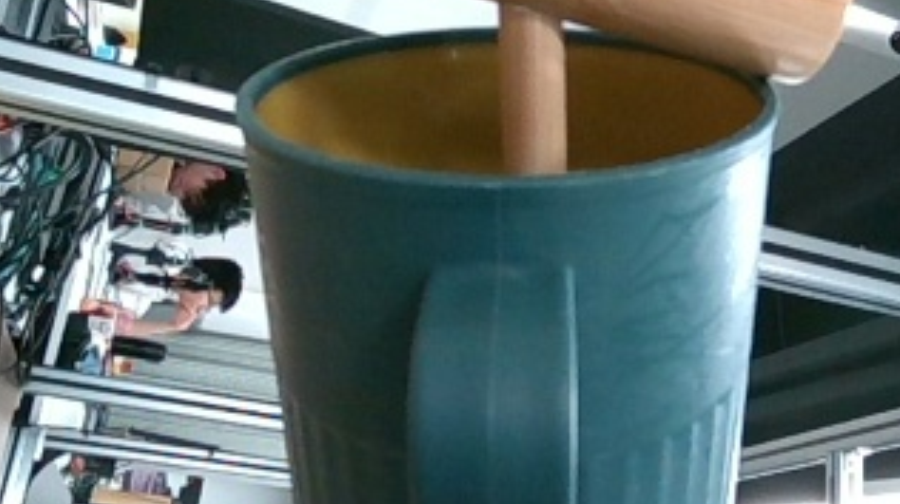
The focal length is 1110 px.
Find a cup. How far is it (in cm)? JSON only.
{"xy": [514, 351], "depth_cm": 12.0}
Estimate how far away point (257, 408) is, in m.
1.904
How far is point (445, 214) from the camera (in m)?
0.126
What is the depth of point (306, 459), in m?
0.156
